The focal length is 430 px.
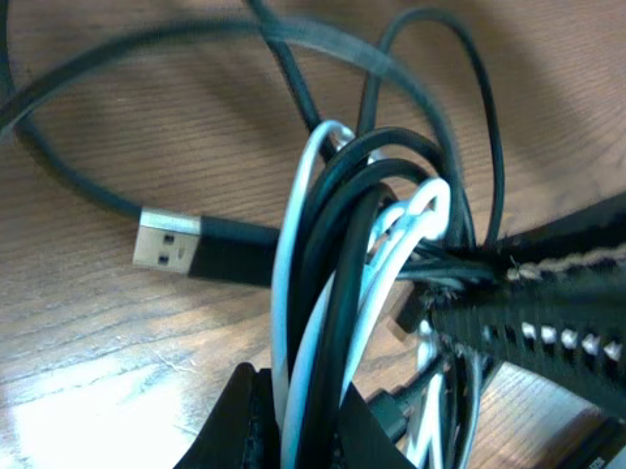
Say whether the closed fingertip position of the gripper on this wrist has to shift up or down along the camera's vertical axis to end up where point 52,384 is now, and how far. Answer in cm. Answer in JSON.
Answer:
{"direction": "down", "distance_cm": 3.1}

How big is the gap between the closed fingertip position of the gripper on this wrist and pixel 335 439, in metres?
0.034

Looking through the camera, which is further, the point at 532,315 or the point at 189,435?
the point at 189,435

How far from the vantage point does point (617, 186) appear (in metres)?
0.442

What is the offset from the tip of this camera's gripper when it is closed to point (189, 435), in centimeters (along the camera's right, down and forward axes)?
(-5.4, 6.5, 10.8)

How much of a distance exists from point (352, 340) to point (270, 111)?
187mm

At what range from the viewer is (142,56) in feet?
0.670

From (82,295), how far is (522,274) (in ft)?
0.571

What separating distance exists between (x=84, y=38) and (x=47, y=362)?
0.148 m

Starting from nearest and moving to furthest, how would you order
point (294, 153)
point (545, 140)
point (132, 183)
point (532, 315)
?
point (532, 315), point (132, 183), point (294, 153), point (545, 140)

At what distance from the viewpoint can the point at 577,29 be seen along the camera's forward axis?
0.424 metres

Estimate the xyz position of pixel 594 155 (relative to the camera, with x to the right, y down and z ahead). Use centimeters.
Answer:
(27.0, -7.6, 42.2)

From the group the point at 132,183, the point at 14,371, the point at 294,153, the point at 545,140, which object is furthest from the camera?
the point at 545,140

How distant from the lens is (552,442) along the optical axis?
1.165 feet

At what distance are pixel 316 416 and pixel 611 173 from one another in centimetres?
48.2

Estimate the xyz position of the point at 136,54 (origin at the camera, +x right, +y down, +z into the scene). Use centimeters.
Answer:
(-8.7, -8.9, 20.3)

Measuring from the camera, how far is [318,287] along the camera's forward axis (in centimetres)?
8.9

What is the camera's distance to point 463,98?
0.329m

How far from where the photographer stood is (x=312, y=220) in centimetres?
9.5

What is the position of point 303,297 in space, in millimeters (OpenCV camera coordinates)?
(-2, 13, 88)

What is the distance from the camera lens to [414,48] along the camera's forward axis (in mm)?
304

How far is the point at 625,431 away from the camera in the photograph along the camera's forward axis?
14.43 inches

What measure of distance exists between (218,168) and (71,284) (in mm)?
90

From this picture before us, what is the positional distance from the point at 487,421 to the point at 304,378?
294 mm

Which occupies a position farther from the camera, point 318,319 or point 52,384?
point 52,384

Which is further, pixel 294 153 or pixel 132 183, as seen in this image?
pixel 294 153

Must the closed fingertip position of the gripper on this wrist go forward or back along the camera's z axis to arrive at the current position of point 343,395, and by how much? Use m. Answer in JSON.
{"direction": "back", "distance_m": 0.021}
